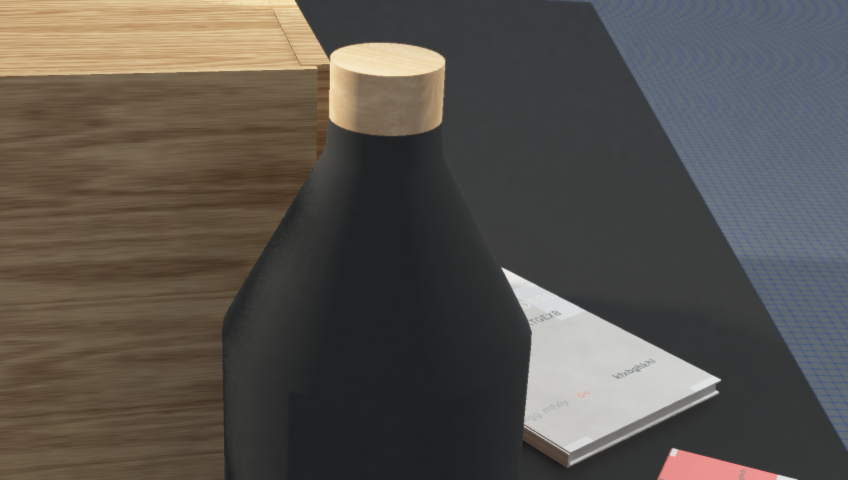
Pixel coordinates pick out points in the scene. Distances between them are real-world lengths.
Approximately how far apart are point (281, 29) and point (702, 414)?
42.1cm

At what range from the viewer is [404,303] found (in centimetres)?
33.9

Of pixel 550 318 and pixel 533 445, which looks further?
pixel 550 318

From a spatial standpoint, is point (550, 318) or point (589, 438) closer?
point (589, 438)

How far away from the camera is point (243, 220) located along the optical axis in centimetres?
45.0

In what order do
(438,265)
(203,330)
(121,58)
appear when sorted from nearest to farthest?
(438,265), (121,58), (203,330)

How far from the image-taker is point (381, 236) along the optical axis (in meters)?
0.339

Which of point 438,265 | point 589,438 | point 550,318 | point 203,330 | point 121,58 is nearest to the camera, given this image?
point 438,265

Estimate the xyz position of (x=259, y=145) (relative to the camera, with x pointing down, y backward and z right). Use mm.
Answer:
(-32, -440, -55)

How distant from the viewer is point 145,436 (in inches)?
18.72

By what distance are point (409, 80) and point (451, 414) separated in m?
0.087

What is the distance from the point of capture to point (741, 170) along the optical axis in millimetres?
3104

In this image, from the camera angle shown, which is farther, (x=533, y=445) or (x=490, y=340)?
(x=533, y=445)

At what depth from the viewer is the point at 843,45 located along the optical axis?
4178mm

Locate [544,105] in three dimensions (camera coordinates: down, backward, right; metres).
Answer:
(-0.134, -1.312, 0.120)

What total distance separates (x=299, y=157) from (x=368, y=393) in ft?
0.428

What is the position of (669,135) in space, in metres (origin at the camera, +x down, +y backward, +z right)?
(-0.262, -3.308, 0.615)

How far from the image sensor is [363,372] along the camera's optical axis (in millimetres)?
337

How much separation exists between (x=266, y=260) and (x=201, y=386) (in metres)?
0.128

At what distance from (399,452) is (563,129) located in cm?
93.0

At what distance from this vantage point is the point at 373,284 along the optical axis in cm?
33.8

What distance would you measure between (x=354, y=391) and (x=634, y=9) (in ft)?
14.055

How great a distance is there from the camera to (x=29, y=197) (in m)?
0.429
